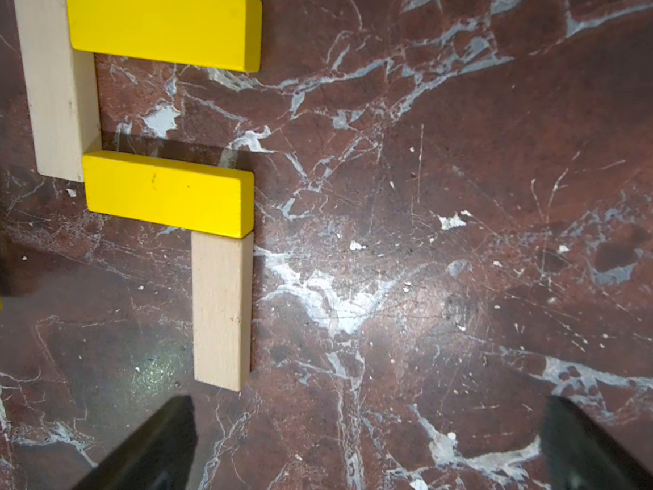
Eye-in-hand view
The yellow block at (130, 19) is the target. How far do I shift sideways and vertically to align? You'd go 11.0 cm to the left and 7.5 cm up.
Going 30 cm along the direction the fingers point: short of the yellow block at (130, 19) still? (yes/no) No.
